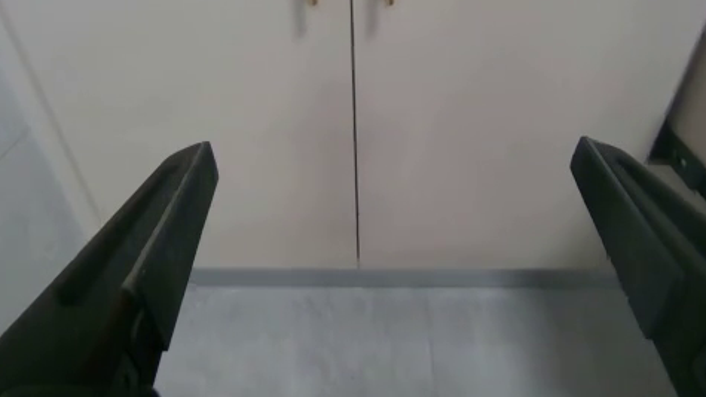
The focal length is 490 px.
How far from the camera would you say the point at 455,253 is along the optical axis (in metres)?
0.812

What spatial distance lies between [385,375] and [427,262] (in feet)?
0.658

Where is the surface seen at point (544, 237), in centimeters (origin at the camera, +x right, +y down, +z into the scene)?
(31.3, 6.3, 78.4)

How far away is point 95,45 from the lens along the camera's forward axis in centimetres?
55.5

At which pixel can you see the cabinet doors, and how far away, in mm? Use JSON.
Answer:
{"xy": [483, 81], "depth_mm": 585}

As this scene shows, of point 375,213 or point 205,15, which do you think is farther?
point 375,213

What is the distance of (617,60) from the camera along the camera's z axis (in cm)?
56.4

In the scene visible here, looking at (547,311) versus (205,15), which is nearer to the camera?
(205,15)

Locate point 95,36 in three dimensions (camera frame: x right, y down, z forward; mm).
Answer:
(-300, -189, 548)

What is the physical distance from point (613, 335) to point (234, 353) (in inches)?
26.46

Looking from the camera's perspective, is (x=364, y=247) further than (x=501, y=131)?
Yes

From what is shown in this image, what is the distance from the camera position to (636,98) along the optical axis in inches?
23.64

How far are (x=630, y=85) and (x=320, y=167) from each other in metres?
0.420

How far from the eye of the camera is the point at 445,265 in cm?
83.3

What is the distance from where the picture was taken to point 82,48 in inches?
21.95

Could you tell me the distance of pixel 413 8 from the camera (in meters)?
0.523

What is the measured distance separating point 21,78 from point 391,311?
2.251 ft

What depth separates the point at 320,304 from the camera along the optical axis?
0.928 meters
